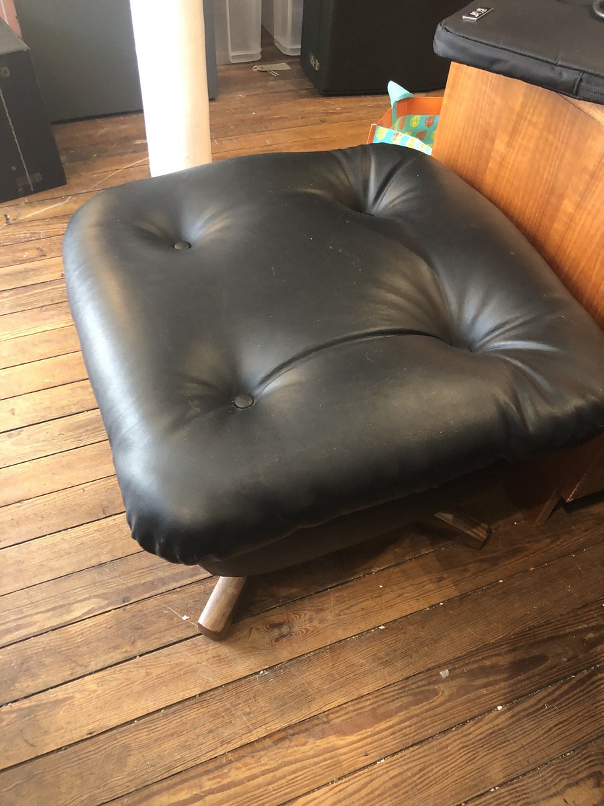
- Compute the norm of the vector from the wooden chair leg at <221, 607> to the colorful patterned bag at <407, 120>. In centimeters, please.
- The straight-line distance between the wooden chair leg at <221, 607> and the colorful patterned bag at <407, 120> is 104 cm.
- Tell me if the wooden chair leg at <221, 607> would slide into a 8 cm opening without touching the sides.
- Yes
- I'd like to know which is nearer the camera: the colorful patterned bag at <407, 120> or the wooden chair leg at <221, 607>.
- The nearer to the camera, of the colorful patterned bag at <407, 120> and the wooden chair leg at <221, 607>, is the wooden chair leg.
